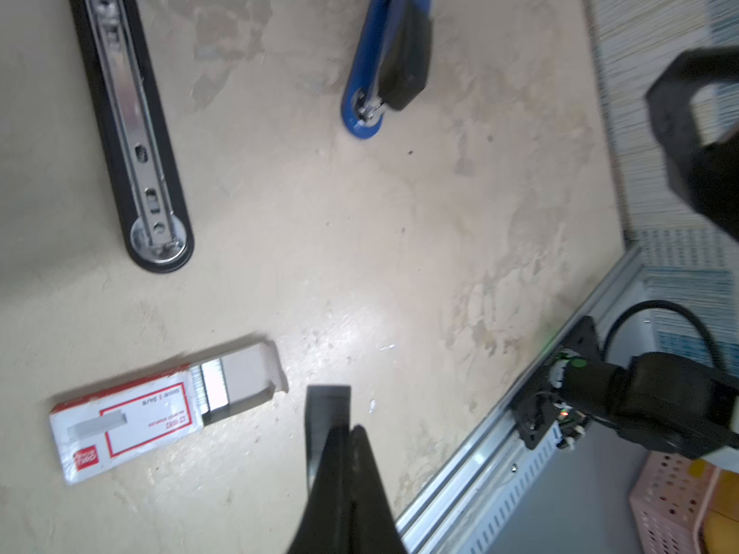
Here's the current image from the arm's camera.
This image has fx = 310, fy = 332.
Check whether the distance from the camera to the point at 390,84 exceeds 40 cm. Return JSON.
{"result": false}

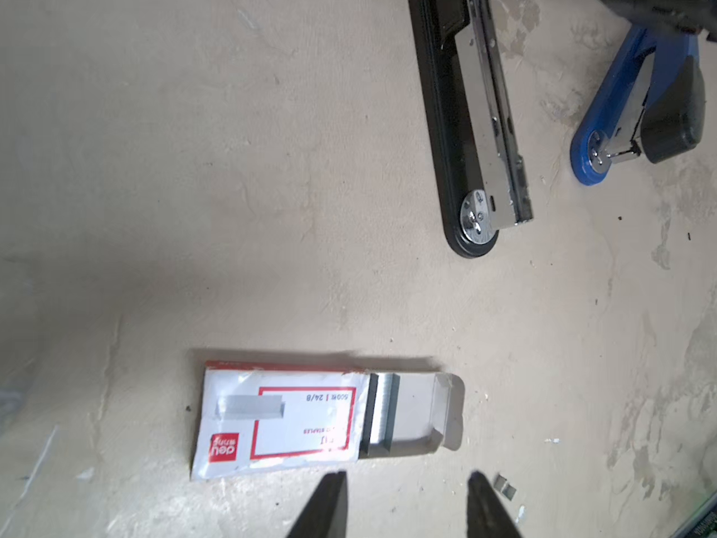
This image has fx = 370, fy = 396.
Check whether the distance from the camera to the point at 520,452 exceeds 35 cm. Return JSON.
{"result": false}

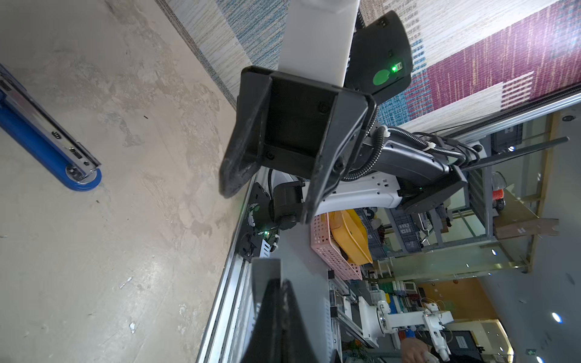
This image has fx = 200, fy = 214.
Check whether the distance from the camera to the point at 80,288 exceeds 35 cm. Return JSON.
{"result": false}

